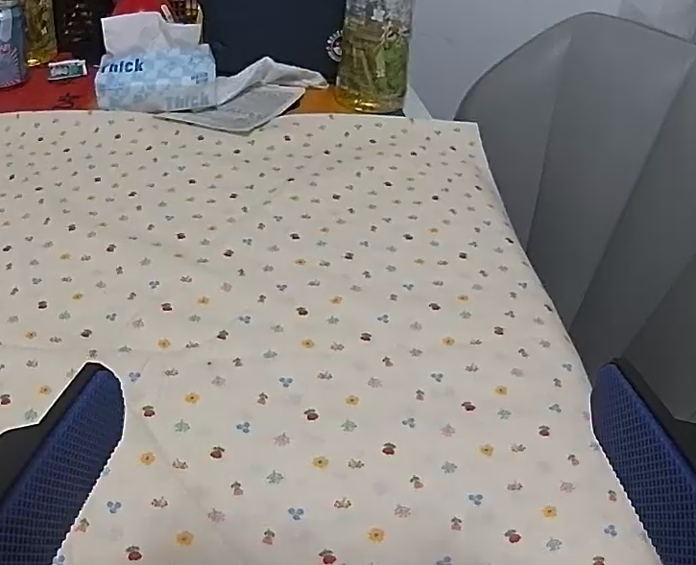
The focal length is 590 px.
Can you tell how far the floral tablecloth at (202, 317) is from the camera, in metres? 0.374 metres.
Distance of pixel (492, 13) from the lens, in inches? 40.9 inches, roughly.
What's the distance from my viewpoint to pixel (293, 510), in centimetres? I'd say 27.2 centimetres.
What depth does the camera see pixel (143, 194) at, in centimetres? 48.8 centimetres.
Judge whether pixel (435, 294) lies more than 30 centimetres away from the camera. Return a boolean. true
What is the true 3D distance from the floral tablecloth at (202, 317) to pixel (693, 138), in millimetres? About 558 millimetres, straight-line.
